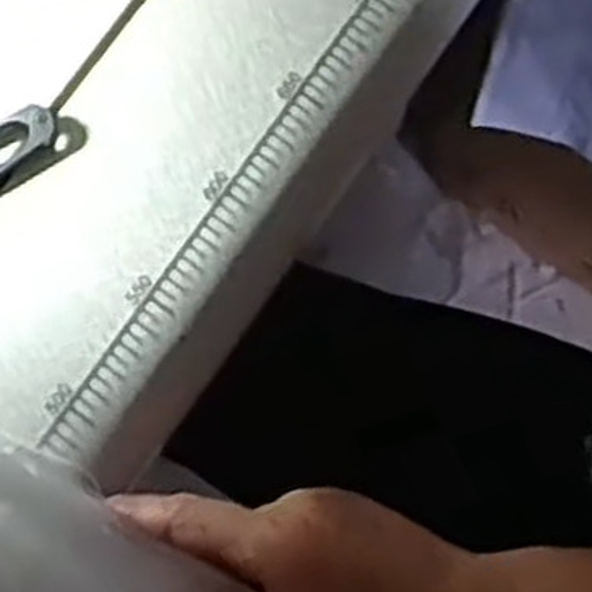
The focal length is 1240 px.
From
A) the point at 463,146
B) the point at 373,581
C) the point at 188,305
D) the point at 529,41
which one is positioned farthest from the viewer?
the point at 463,146

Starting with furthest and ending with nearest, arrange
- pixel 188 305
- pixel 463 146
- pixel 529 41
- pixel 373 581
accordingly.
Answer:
pixel 463 146 > pixel 529 41 > pixel 188 305 > pixel 373 581

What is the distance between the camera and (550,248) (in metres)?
1.268

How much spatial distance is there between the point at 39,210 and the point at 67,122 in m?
0.037

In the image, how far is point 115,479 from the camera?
1.524ft

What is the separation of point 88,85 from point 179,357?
115mm

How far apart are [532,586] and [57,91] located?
0.844 feet

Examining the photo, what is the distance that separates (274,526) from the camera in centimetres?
43.1

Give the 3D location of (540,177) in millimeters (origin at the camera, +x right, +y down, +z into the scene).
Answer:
(223, -109, 1142)

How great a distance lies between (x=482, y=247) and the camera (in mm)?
1296

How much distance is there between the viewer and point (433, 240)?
4.277 feet

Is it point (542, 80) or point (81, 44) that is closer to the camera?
point (81, 44)

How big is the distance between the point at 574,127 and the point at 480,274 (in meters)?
0.389

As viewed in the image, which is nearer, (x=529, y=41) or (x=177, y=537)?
(x=177, y=537)

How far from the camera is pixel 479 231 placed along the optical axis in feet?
4.255

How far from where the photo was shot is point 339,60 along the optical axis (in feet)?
1.632

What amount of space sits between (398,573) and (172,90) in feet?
0.670

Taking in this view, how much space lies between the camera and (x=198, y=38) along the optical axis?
49.5 cm

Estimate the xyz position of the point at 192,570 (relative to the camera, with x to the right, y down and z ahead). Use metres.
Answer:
(-0.038, 0.099, 0.454)

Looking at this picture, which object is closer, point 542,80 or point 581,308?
point 542,80

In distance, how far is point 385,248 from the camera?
1.303 metres

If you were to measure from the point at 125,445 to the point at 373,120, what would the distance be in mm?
865

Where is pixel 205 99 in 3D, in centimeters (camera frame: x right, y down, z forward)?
(-3.6, -7.9, 49.1)
